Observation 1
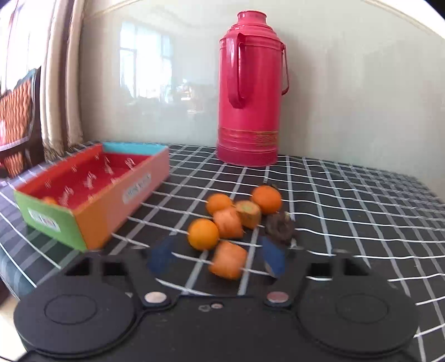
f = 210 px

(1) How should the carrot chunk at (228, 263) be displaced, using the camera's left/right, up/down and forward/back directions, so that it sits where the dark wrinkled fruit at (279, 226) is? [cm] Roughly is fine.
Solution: Right: 6 centimetres, up: 2 centimetres and forward: 4 centimetres.
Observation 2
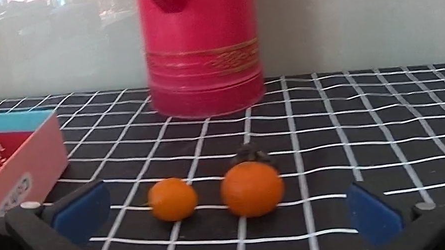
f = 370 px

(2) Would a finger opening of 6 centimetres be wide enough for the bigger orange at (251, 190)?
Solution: Yes.
